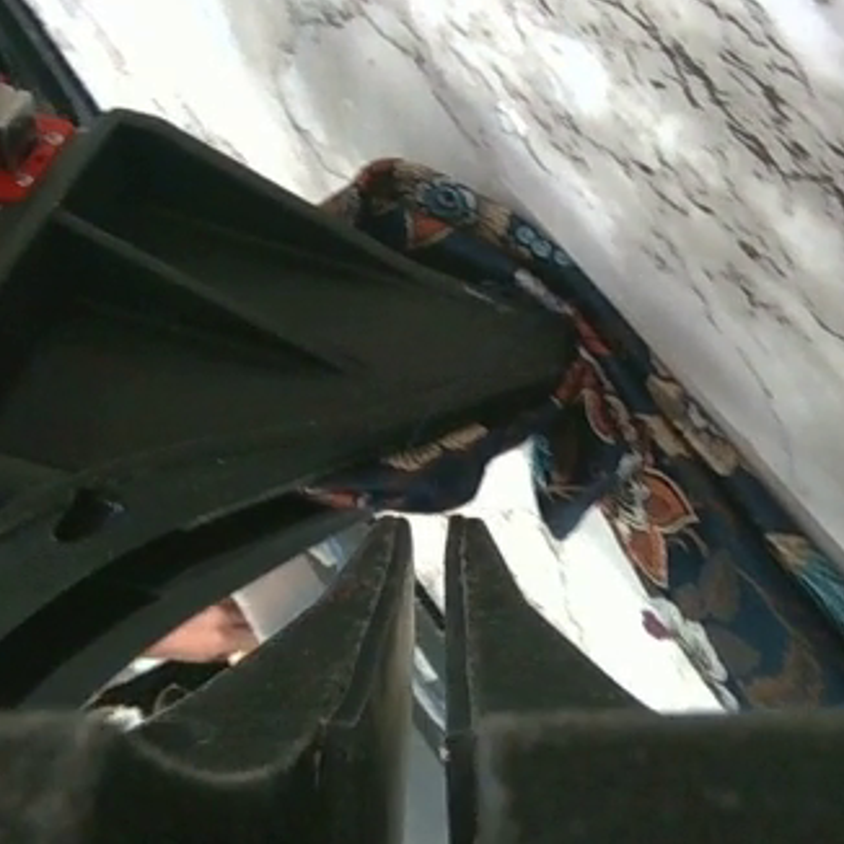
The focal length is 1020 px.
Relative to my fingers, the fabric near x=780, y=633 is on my right.
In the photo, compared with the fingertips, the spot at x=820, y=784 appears lower.
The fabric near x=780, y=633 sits 149 mm from the camera.
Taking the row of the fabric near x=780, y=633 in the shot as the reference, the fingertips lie above it.
